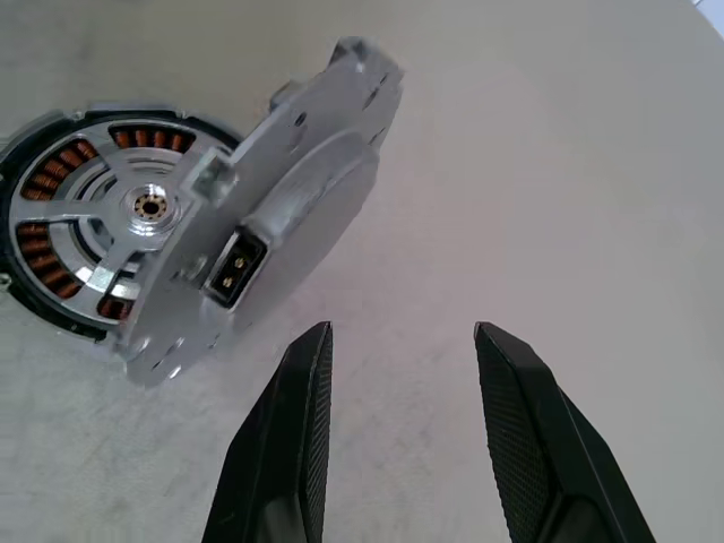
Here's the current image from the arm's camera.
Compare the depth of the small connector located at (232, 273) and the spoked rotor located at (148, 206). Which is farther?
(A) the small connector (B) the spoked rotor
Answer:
(B)
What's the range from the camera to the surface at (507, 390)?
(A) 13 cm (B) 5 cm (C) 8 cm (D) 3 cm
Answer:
(C)
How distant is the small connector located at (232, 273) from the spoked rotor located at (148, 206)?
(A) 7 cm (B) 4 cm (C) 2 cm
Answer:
(A)
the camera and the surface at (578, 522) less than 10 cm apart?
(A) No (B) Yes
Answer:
(B)
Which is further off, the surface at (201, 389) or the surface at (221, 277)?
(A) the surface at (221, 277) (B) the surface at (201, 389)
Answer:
(B)
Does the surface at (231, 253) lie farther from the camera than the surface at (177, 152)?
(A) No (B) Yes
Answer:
(A)
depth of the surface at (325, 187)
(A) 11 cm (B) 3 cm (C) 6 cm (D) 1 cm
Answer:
(A)
